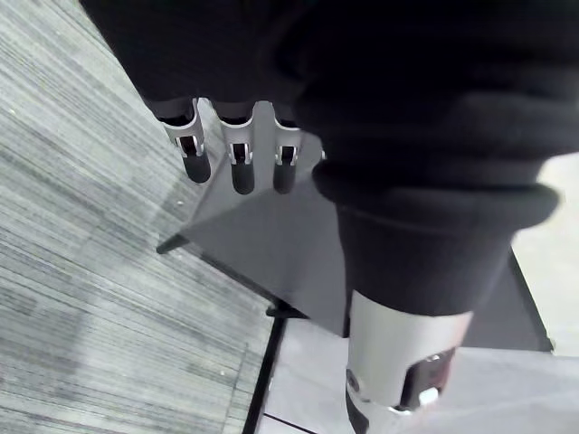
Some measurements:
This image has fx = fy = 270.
Checking: how far is the surface at column 116, row 190 from the surface at column 396, row 393 in centimeters? Answer: about 72.8 cm
The surface at column 384, row 329 — depth in centimeters? Answer: about 6.2 cm
How far off is the surface at column 137, row 170 from whoever took this picture in centimeters? Answer: about 66.9 cm
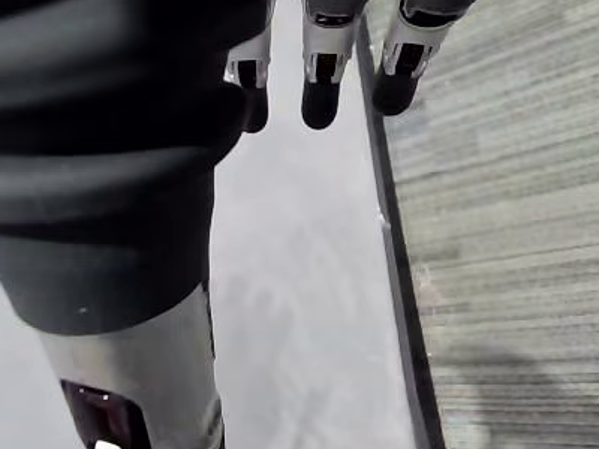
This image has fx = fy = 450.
Checking: how far is the surface at column 415, row 190 from the surface at column 566, row 118 in centimeters? Answer: about 20.9 cm
The surface at column 78, row 368 — depth in centimeters? Answer: about 5.8 cm
How far off is the surface at column 366, row 349 from whoever took this picture in centimeters? Answer: about 53.8 cm
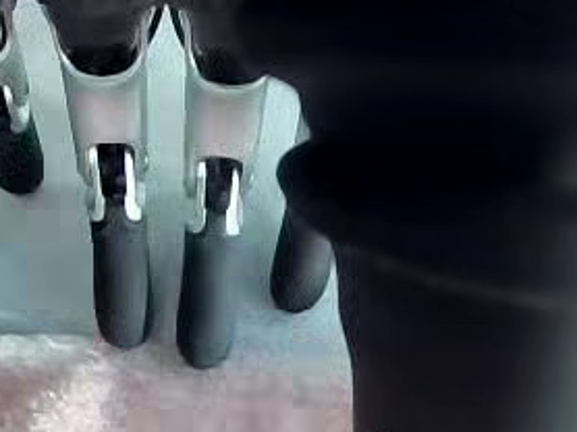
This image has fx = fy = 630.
Checking: how far is the surface at column 422, row 233 from the surface at column 343, row 69 in centimeters? Answer: about 1.7 cm
The surface at column 345, row 289 — depth in centimeters? Answer: about 6.5 cm
How far off is the surface at column 573, row 133 from whoever took this picture in centimeters? Answer: about 5.4 cm
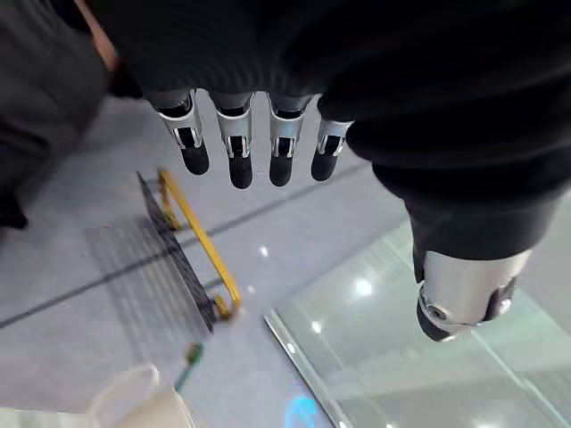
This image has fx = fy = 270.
Checking: how far is the surface at column 116, row 387 from the surface at column 286, row 151 in centimeters? Answer: about 42.3 cm
The surface at column 326, row 154 — depth in centimeters? Answer: about 19.5 cm
How far off is the surface at column 174, row 21 from whoever took this picture in centimeters? Answer: about 5.6 cm
